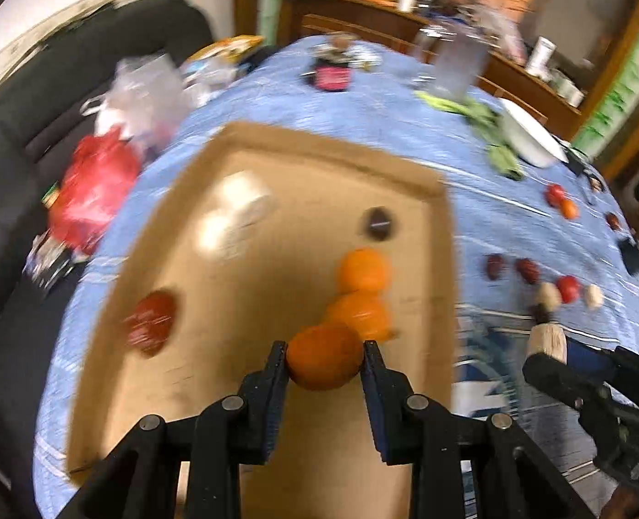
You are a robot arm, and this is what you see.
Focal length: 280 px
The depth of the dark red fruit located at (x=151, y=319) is 142 millimetres.
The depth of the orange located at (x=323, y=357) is 101 millimetres.
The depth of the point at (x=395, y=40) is 728 millimetres.
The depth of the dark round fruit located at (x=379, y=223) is 205 millimetres.
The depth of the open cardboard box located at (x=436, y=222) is 225 millimetres.
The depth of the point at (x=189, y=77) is 668 millimetres.
